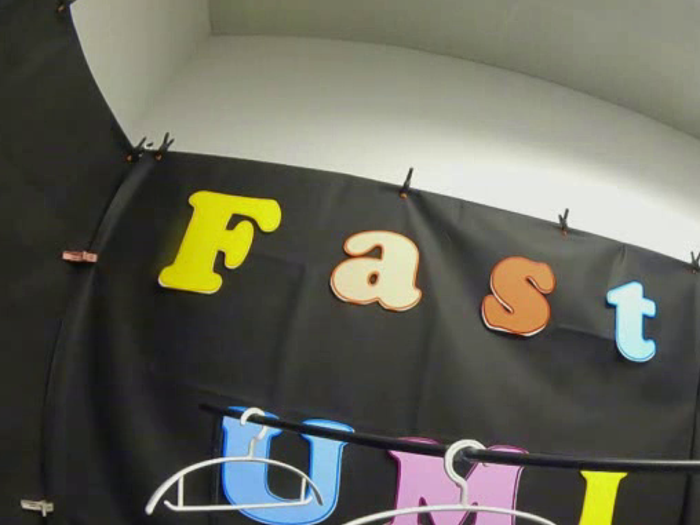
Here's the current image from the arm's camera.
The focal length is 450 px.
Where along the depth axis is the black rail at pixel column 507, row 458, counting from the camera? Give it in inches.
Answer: Maybe 15.9 in.
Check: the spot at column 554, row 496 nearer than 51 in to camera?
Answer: yes
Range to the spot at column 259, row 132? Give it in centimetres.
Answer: About 194.8 cm.
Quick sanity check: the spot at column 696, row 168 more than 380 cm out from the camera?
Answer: no
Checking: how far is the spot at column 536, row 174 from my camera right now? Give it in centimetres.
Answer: Approximately 180.1 cm.
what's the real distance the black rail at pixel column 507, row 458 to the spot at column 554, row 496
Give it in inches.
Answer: Around 25.2 in, point to point.
